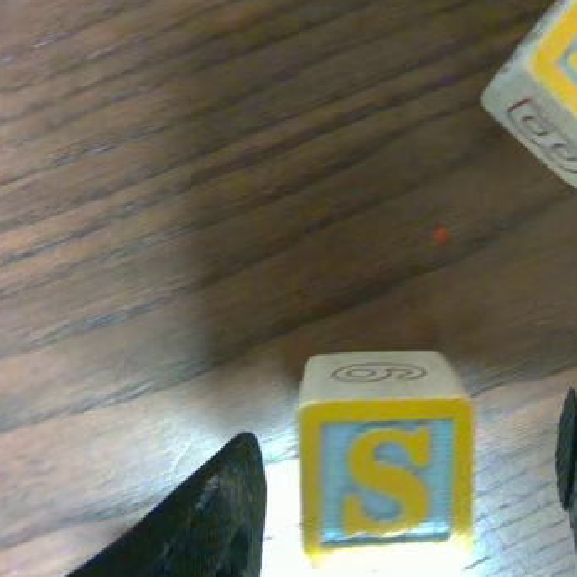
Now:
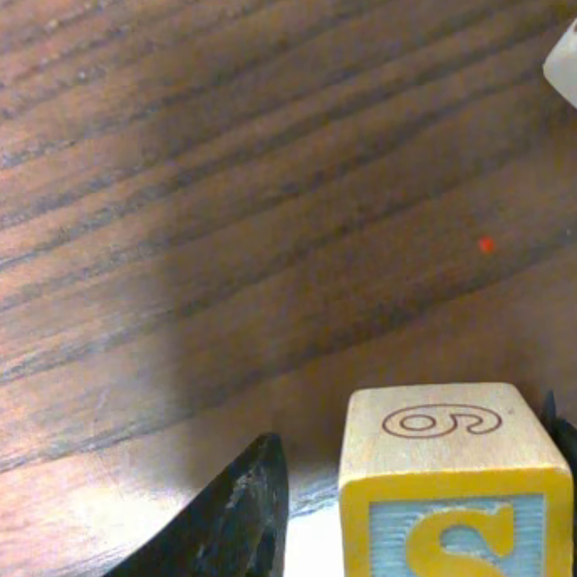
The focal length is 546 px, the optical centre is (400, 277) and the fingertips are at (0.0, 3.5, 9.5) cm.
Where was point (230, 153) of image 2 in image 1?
[236, 159]
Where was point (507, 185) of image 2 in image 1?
[455, 188]
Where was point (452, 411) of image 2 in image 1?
[388, 367]
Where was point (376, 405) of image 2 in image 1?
[329, 363]
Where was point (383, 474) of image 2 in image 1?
[329, 401]
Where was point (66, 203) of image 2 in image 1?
[100, 197]
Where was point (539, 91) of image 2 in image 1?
[478, 115]
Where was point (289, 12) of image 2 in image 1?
[286, 50]
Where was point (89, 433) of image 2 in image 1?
[110, 389]
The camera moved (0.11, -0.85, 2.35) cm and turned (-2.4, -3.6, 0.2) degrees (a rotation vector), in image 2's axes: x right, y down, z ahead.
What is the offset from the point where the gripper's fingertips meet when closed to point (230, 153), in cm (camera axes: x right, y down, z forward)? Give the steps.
In image 1: (236, 159)
Lens distortion: small
With the camera's turn undone = (236, 159) rotated by (2.4, 3.6, -0.2) degrees = (271, 138)
Parallax in x = 271 - 230 = 41 px
Pixels from centre = 271 - 400 = -129 px
Depth = (focal length * move right - pixels from centre * move ahead) / parallax = (546 * 0.11 - (-129) * 2.35) / 41 = (60.06 - (-303.15)) / 41 = 363.21 / 41 = 8.9 cm
Right of the camera = (x - centre x) * depth / focal length = (230 - 400) * 8.9 / 546 = -2.8 cm
Down from the camera = (y - centre y) * depth / focal length = (153 - 277) * 8.9 / 546 = -2.0 cm
From the fingertips = (right, down, depth) - fingertips = (-2.8, -2.0, 8.9) - (0.0, 3.5, 9.5) = (-2.8, -5.5, -0.6) cm
Is that point where the fingertips would close? no
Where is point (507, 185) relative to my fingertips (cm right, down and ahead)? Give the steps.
In image 1: (455, 188)
Lens distortion: small
With the camera's turn undone = (455, 188) rotated by (2.4, 3.6, -0.2) degrees = (490, 163)
Parallax in y = 163 - 185 = -22 px
Pixels from centre = 163 - 277 = -114 px
Depth = (focal length * move down - pixels from centre * move ahead) / parallax = (546 * (-0.85) - (-114) * 2.35) / (-22) = (-464.1 - (-267.9)) / (-22) = -196.2 / (-22) = 8.9 cm
Right of the camera = (x - centre x) * depth / focal length = (507 - 400) * 8.9 / 546 = 1.7 cm
Down from the camera = (y - centre y) * depth / focal length = (185 - 277) * 8.9 / 546 = -1.5 cm
From the fingertips = (right, down, depth) - fingertips = (1.7, -1.5, 8.9) - (0.0, 3.5, 9.5) = (1.7, -5.0, -0.6) cm
Is that point where the fingertips would close? no
